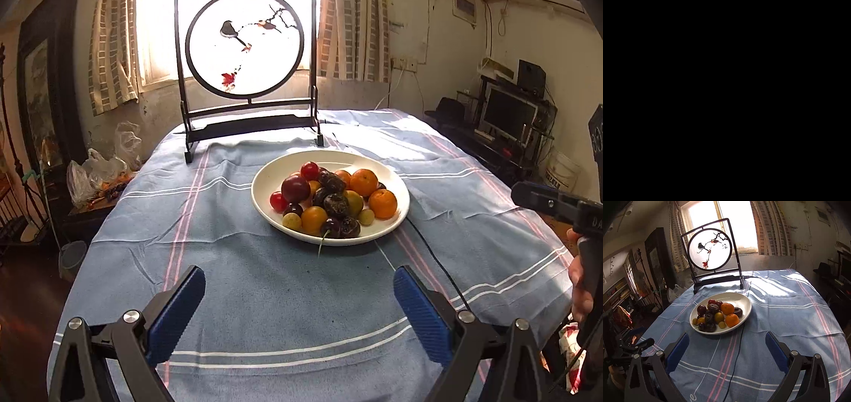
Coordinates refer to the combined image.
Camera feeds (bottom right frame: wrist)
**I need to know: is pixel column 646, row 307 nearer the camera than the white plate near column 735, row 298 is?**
No.

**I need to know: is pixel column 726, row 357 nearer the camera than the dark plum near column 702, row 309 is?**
Yes.

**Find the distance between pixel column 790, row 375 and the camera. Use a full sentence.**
The camera sees pixel column 790, row 375 at a depth of 4.0 cm.

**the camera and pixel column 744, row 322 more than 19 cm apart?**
Yes.

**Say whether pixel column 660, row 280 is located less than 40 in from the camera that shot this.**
No.

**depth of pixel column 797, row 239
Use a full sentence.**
Relative to the camera, pixel column 797, row 239 sits at a depth of 73.1 cm.

